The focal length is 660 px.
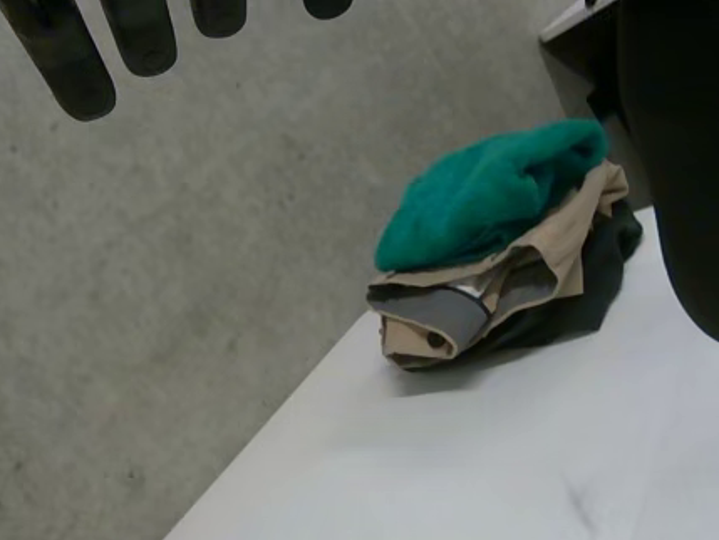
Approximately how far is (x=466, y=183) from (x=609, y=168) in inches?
6.09

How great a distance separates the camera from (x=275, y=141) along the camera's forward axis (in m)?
0.988

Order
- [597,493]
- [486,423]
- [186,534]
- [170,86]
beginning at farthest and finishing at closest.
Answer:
1. [170,86]
2. [186,534]
3. [486,423]
4. [597,493]

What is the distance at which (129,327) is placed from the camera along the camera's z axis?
0.763 m

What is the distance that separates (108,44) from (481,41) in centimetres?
89.7

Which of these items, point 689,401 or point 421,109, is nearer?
point 689,401

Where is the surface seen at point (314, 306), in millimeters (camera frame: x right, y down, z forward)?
(-66, 52, 958)

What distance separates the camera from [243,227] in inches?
35.77

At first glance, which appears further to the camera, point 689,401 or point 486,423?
point 486,423

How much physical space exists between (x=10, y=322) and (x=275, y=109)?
503mm

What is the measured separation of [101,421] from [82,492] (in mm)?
74

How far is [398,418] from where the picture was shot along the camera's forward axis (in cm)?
62.7

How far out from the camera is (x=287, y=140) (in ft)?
3.297

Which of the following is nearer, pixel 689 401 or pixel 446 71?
pixel 689 401

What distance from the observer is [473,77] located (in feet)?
4.609

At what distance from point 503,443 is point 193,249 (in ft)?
1.652

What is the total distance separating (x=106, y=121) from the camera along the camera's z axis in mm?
810

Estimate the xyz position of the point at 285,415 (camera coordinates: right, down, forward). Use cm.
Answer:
(-9.3, 18.3, 82.8)

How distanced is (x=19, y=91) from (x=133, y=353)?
33.0 centimetres

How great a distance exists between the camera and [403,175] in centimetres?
116.6

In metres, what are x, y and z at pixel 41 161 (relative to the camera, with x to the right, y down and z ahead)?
(-0.365, -0.124, 0.743)

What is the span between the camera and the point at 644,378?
0.462 metres

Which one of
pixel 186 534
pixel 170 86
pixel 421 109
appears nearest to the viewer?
pixel 186 534
